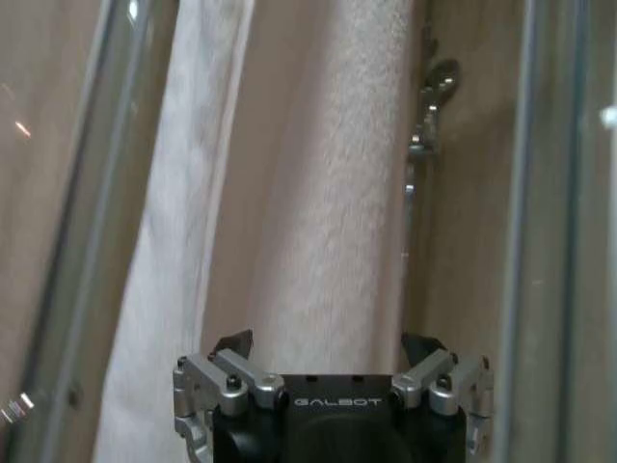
- I need to know which is nearer the camera, the point at <471, 277> or the point at <540, 316>.
- The point at <540, 316>.
- Please tell me the depth of the point at <548, 422> as seen from the camera.
- About 56.7 cm.
- is the point at <43, 146> further away than 27 cm from cam
Answer yes or no.
- Yes.
- please estimate depth for the point at <98, 32>
- About 70.3 cm.
- Tell me how far into the scene the point at <475, 304> sits, measured from the camera.
- About 67.6 cm.
- How far back from the lens is the point at <2, 189>?
- About 62.9 cm.
- how far is it the point at <475, 304> to the point at <540, 316>
- About 11.5 cm.
